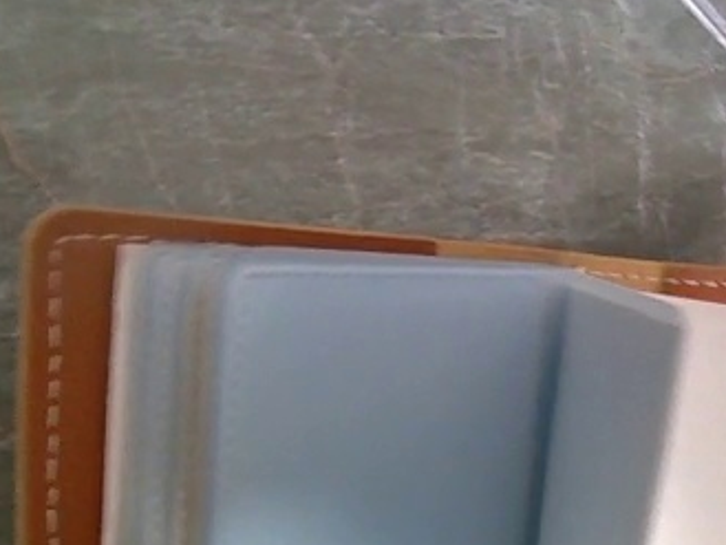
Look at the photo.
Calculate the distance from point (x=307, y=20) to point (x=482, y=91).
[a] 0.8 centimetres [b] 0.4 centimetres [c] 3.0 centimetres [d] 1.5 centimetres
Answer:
c
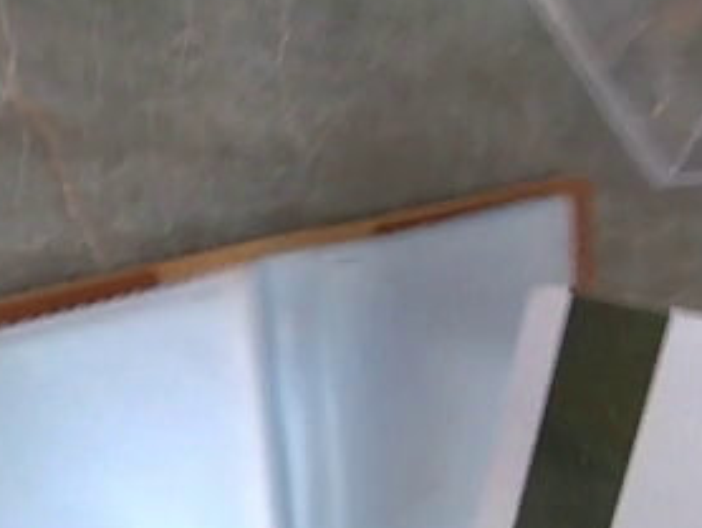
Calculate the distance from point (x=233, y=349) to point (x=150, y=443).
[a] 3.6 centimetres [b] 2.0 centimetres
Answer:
b
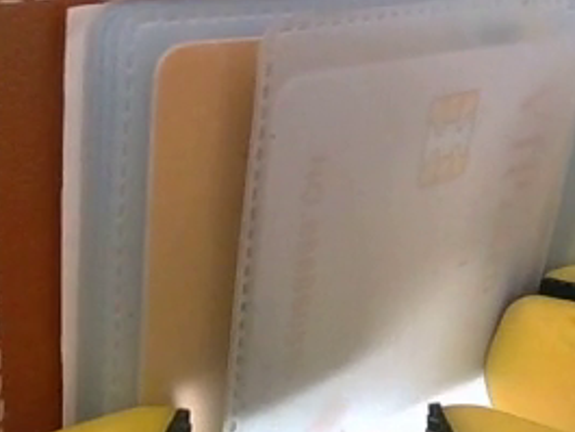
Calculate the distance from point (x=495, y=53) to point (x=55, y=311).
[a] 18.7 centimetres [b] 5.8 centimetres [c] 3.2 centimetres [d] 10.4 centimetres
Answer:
b
